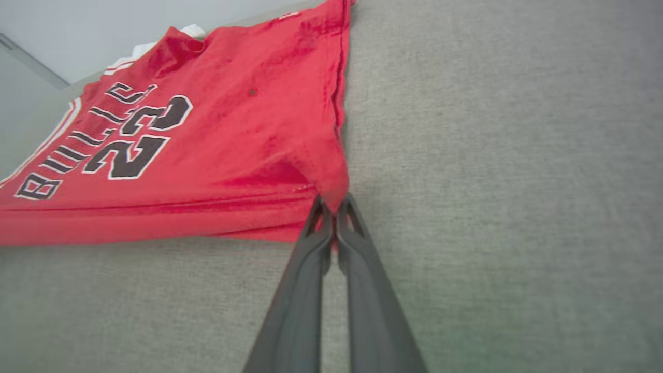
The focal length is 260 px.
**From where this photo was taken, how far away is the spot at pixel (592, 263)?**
101mm.

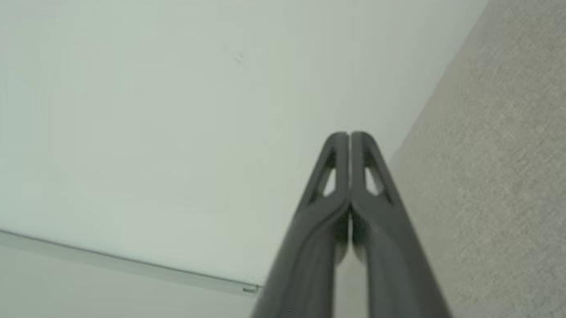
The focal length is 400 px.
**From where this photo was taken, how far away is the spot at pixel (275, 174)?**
816mm.

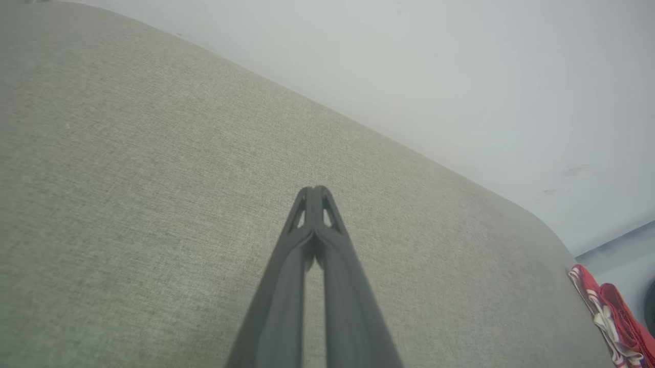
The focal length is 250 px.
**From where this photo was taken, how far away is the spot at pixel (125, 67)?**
267mm.

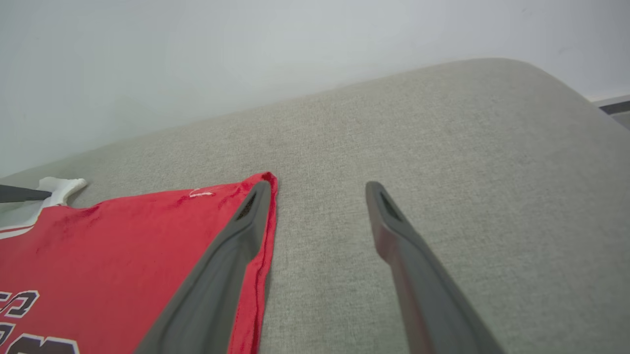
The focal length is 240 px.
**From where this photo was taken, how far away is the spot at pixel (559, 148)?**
199mm.

